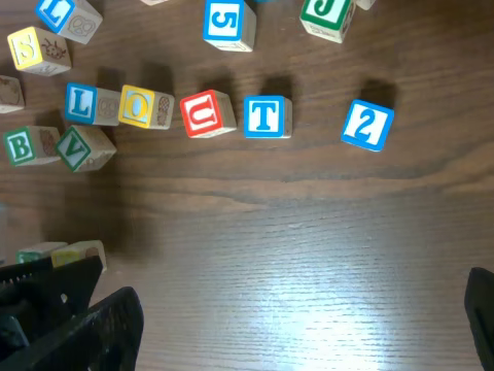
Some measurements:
Relative to the gripper's fingertips, the more distant of the green-framed cube at (x=319, y=21) and the wooden block at (x=40, y=52) is the wooden block.
Relative to the red-edged block at (x=207, y=109), the wooden block at (x=40, y=52) is on the left in the image.
Looking at the image, the green-framed cube at (x=319, y=21) is positioned relative to the red-edged block at (x=207, y=109) in this vertical direction: up.
